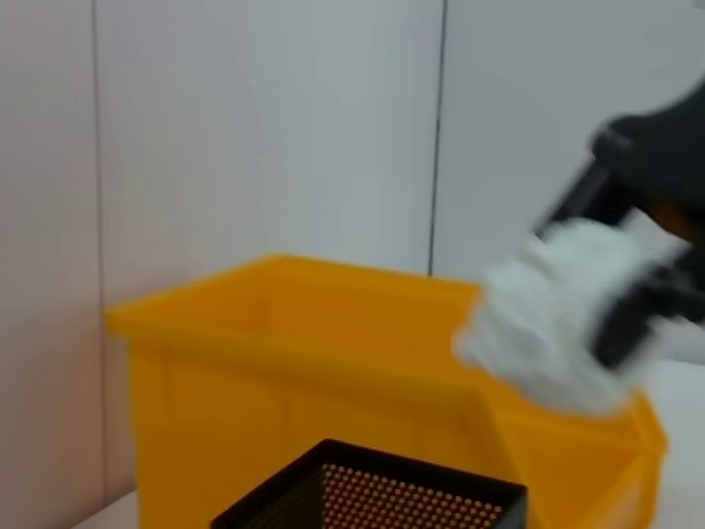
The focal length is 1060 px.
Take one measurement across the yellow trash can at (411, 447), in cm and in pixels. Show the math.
True size: about 24.1 cm
Opposite edges: (129, 365), (653, 519)
Apparent size = sqrt((653 - 129)^2 + (519 - 365)^2) = 546 px
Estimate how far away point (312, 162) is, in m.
0.698
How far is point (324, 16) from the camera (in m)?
0.683
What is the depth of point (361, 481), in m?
0.353
